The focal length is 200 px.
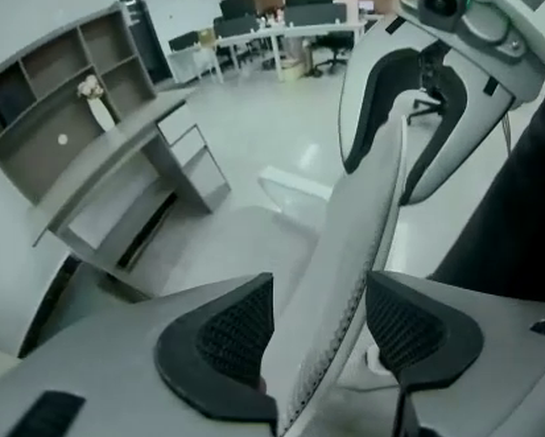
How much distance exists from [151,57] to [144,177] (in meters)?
3.493

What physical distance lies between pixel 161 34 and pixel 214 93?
70.20 inches

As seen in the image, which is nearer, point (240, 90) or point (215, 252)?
point (215, 252)

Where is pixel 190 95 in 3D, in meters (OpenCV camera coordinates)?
(-0.448, -0.604, 0.900)

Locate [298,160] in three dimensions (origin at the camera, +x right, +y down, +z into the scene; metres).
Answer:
(0.196, -0.445, 1.481)

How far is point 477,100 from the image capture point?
6.1 centimetres

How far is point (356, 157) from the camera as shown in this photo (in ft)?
0.401

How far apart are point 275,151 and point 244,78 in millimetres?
2359

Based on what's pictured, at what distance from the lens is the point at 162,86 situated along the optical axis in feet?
10.754

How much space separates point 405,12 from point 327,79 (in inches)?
116.72

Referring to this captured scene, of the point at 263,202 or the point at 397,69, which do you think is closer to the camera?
the point at 397,69

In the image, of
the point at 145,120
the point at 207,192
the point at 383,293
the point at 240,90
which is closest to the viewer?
the point at 383,293

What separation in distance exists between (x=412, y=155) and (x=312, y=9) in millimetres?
2075

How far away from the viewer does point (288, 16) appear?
168.3cm

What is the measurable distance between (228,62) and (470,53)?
466.2cm

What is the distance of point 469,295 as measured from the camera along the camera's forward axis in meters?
0.049

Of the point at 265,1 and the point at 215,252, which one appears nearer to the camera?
the point at 215,252

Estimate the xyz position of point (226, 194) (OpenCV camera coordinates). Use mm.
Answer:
(-334, -164, 1450)

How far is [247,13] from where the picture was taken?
190.6 centimetres

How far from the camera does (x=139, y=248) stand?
1.312 meters

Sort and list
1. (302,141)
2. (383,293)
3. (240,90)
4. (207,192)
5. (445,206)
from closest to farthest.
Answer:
(383,293) < (445,206) < (207,192) < (302,141) < (240,90)

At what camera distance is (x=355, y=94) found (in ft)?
0.345

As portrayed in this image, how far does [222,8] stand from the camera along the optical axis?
1954 millimetres
